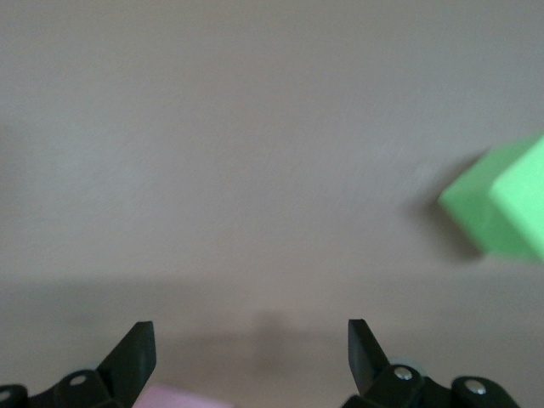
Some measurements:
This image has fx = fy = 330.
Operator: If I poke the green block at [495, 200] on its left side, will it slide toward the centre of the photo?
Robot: no
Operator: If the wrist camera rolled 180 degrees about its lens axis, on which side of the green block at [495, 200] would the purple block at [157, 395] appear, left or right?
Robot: right
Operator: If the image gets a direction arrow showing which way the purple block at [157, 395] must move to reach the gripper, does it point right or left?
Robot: right
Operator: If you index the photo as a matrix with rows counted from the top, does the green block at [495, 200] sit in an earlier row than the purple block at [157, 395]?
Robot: yes
